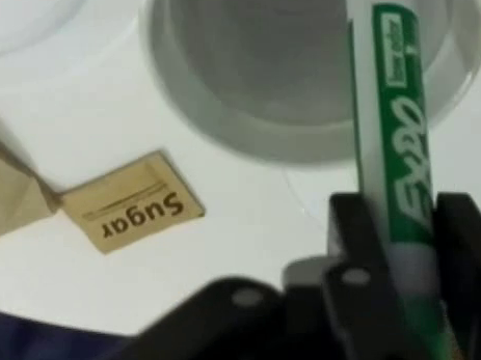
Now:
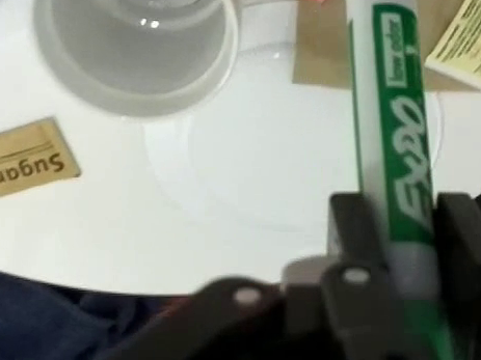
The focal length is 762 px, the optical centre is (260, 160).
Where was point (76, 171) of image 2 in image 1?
[199, 210]
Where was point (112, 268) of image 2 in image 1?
hidden
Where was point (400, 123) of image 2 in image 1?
moved
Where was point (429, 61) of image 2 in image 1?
out of view
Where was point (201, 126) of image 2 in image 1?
hidden
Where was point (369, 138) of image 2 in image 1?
moved
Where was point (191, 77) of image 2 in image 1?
hidden
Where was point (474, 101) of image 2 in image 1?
out of view
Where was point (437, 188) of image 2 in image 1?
out of view
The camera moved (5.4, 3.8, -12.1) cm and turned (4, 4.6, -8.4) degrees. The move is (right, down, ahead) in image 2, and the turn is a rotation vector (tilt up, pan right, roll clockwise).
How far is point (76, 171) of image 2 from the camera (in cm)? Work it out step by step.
In image 1: (199, 210)
Lens distortion: small
Corrected for the turn = (199, 210) rotated by (-4, -4.6, 8.4) degrees = (126, 250)
Shift in y = 250 - 171 = 79 px
Pixels from centre = 250 - 160 = 90 px
Depth = (focal length · move down - pixels from centre · move ahead) / shift = (762 · 3.8 - 90 · (-12.1)) / 79 = (2895.6 - (-1089)) / 79 = 3984.6 / 79 = 50.4 cm
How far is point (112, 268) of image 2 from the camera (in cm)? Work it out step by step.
In image 1: hidden, so can't triangulate
Depth by eye ≈ 55.1 cm
